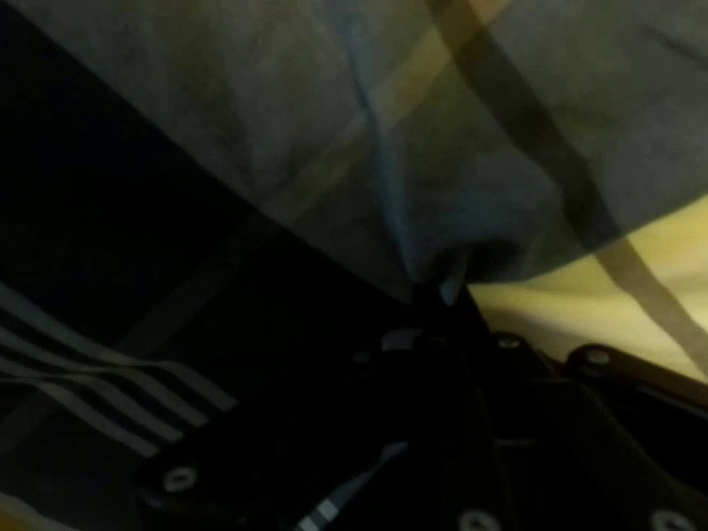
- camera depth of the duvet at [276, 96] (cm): 13.6
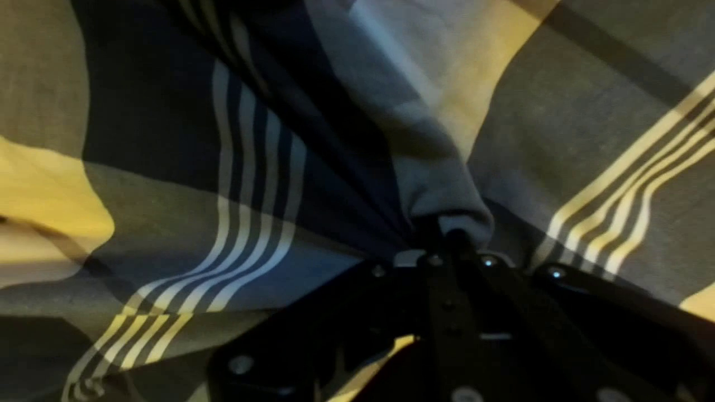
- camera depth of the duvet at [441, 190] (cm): 15.0
